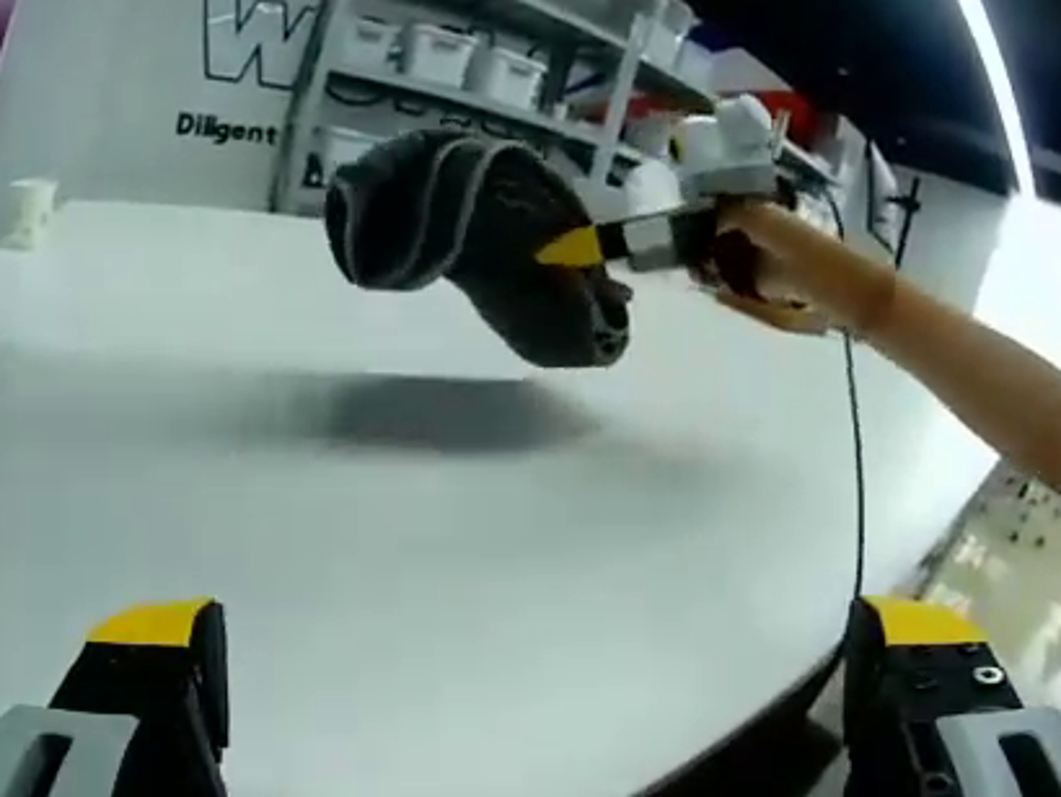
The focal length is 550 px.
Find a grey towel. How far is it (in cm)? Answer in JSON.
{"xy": [451, 205], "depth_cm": 33.5}
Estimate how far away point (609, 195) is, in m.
2.054
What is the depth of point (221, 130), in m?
2.184
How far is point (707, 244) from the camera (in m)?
0.376
